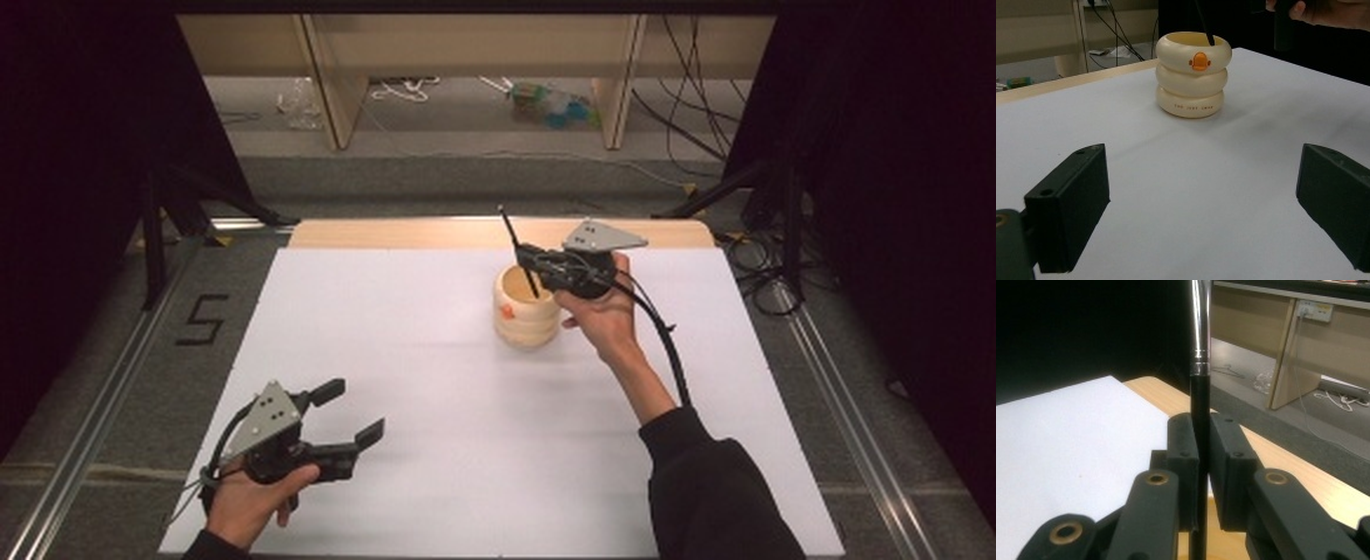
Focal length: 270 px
How distant is the thin black stick at (1197,422) from the point at (1274,424)?
A: 0.86 m
B: 1.76 m

B

For this image, determine the depth of the thin black stick at (1197,422).
A: 0.19 m
B: 0.09 m

B

Is the camera more than 3.3 m away from the point at (1274,424)?
A: Yes
B: No

B

Need the camera-distance difference: the point at (1219,376) minus the point at (1345,314).
A: 0.99 m
B: 1.64 m

A

Estimate how far from the lens the point at (1261,312) is.
A: 2.61 m
B: 4.13 m
C: 1.04 m
D: 1.65 m

D

